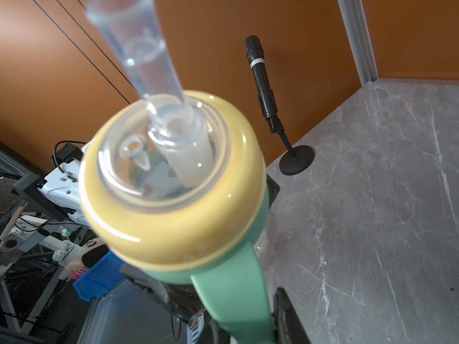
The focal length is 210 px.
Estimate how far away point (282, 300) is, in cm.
8.4
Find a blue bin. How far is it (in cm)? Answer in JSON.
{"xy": [101, 277], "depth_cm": 76.3}
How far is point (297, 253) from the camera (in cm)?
44.8
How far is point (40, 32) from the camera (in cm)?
47.3
